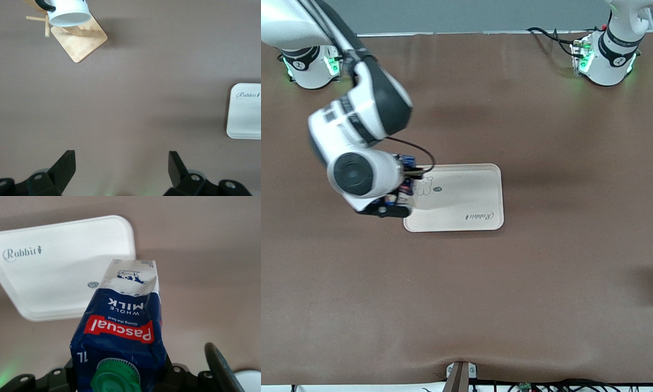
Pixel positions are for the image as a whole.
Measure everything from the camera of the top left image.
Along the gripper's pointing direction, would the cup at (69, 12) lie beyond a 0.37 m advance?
No.
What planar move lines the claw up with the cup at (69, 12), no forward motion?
You'd go 0.116 m to the left and 0.225 m up.
